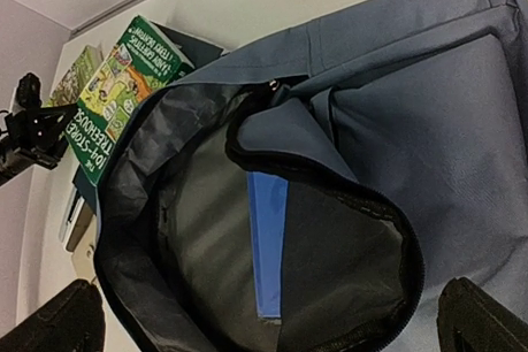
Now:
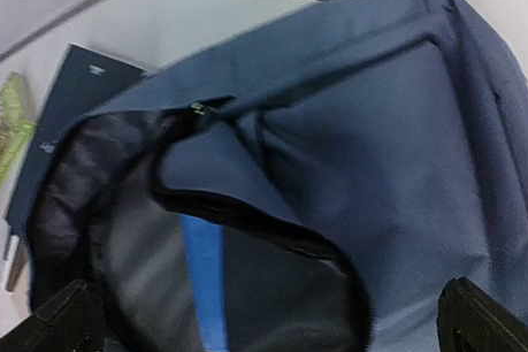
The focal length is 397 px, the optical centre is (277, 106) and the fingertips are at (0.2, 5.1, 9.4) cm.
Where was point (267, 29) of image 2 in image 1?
[342, 15]
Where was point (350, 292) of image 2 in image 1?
[405, 254]
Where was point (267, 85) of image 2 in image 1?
[339, 67]
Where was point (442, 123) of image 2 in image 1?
[498, 111]
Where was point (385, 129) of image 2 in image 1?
[446, 113]
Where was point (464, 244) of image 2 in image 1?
[511, 224]
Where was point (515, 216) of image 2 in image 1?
out of view
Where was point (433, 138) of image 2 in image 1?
[489, 124]
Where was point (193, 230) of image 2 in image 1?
[260, 198]
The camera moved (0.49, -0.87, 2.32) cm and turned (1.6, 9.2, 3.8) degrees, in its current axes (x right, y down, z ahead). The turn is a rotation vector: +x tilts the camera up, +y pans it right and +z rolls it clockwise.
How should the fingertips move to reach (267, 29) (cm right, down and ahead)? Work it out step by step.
Match in image 1: (342, 15)
Lens distortion: small
With the camera's turn undone = (342, 15) rotated by (-1.6, -9.2, -3.8) degrees = (272, 26)
Shift in x = 272 - 267 = 5 px, too small to triangulate
Depth by eye: about 31.9 cm
Right of the camera = (x - centre x) * depth / focal length = (267 - 277) * 31.9 / 397 = -0.8 cm
Down from the camera = (y - centre y) * depth / focal length = (29 - 106) * 31.9 / 397 = -6.2 cm
Offset = (right, down, depth) - fingertips = (-0.8, -6.2, 31.9) - (0.2, 5.1, 9.4) = (-1.0, -11.3, 22.5) cm
Is that point where the fingertips would close? no
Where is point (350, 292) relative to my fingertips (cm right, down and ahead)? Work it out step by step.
Match in image 1: (405, 254)
Lens distortion: too large to triangulate
Depth by eye: about 16.7 cm
Right of the camera: about 3.4 cm
Down from the camera: about 8.6 cm
Offset = (right, down, depth) - fingertips = (3.4, 8.6, 16.7) - (0.2, 5.1, 9.4) = (3.2, 3.5, 7.3) cm
Is that point where the fingertips would close? no
